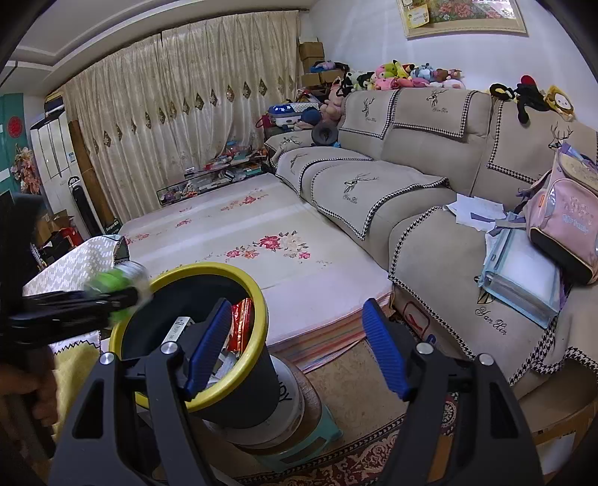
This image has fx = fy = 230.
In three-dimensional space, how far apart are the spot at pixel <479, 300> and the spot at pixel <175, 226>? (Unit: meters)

1.91 meters

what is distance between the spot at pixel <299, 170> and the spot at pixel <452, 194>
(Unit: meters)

approx 0.99 meters

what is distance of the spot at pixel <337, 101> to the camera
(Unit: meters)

The depth is 1.88 meters.

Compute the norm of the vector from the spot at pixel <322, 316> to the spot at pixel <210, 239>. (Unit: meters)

~0.93 meters

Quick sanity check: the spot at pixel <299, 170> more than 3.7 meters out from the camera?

No

